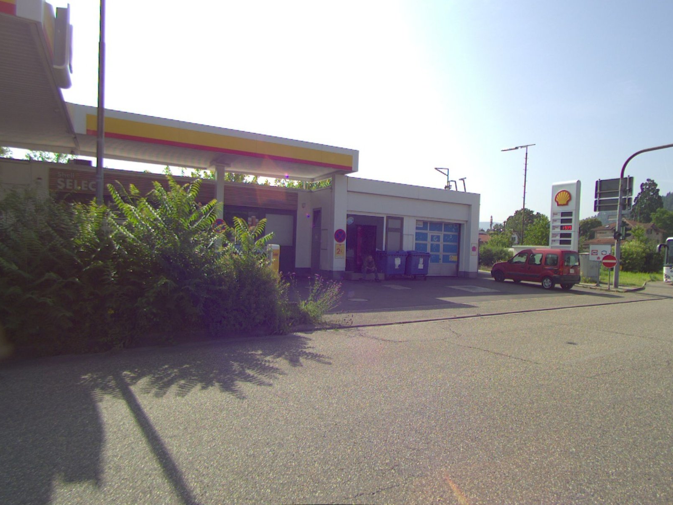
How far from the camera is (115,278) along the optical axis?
670 centimetres

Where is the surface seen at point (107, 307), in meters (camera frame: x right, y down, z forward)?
(-3.55, 0.83, 6.36)

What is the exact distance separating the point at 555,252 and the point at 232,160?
14640mm

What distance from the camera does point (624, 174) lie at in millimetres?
20061

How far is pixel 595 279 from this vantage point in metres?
22.2

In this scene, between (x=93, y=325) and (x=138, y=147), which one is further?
(x=138, y=147)

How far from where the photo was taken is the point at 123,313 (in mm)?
6544

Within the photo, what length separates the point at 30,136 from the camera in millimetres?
14891

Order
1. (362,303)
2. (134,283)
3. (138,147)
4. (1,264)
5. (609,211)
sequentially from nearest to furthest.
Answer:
(1,264), (134,283), (362,303), (138,147), (609,211)

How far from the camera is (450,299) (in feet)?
43.9

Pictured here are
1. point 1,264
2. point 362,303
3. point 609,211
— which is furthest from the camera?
point 609,211

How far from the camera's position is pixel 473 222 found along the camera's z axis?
73.1ft

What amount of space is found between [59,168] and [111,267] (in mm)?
11095

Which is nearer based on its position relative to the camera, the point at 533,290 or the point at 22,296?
the point at 22,296

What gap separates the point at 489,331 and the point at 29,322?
771 centimetres

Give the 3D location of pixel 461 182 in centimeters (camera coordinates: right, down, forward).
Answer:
(701, -377, 2334)

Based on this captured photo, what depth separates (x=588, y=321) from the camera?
387 inches

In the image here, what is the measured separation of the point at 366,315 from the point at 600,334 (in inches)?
185

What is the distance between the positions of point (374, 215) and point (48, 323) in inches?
595

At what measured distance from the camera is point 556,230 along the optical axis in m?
22.2

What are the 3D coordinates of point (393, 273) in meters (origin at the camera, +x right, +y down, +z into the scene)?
(2.75, 0.99, 20.11)

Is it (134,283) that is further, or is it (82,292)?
(134,283)

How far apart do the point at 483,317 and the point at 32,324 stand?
8.89m
